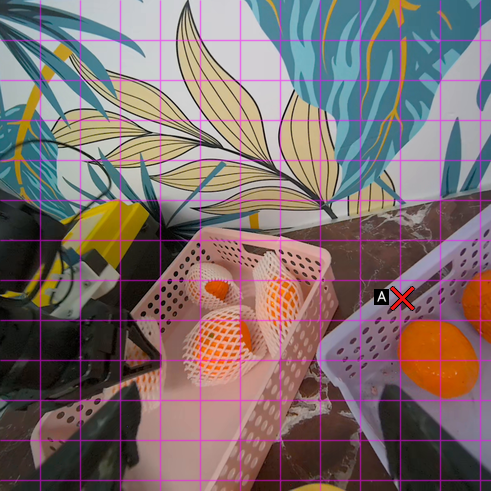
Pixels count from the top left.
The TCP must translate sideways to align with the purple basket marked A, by 13.4 centimetres to the right.
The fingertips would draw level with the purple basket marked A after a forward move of 14.7 centimetres.
